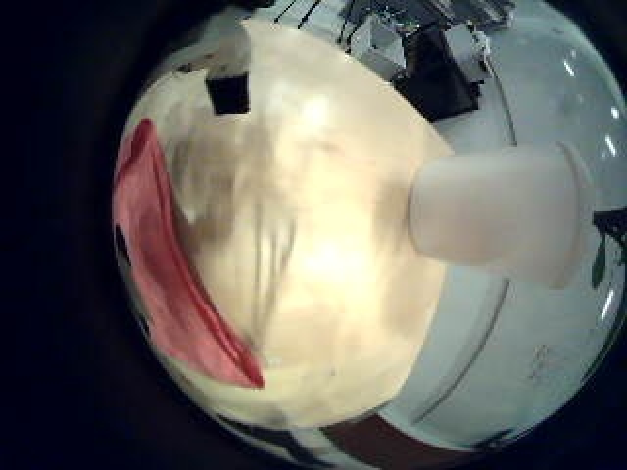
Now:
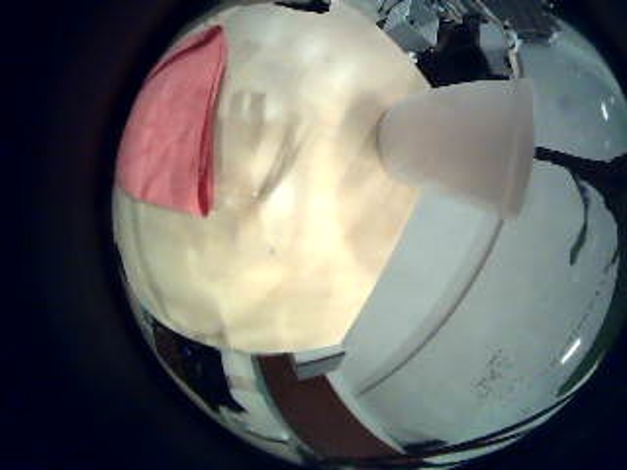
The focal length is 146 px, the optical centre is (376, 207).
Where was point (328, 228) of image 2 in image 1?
[376, 333]
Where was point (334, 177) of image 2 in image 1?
[374, 291]
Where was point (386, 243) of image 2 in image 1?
[427, 312]
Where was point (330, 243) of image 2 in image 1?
[380, 342]
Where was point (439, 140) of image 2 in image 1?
[500, 248]
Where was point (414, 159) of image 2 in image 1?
[465, 260]
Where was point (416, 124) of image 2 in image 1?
[467, 226]
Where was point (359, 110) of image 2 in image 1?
[385, 206]
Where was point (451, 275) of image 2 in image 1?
[481, 299]
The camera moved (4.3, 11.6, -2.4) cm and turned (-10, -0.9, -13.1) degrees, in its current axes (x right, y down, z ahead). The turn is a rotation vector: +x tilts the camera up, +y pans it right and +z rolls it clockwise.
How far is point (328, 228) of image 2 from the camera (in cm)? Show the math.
Match in image 1: (376, 333)
Lens distortion: too large to triangulate
Depth by eye ~ 23.0 cm
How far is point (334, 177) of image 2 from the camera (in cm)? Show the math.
Match in image 1: (374, 291)
Lens distortion: too large to triangulate
Depth by eye ~ 20.9 cm
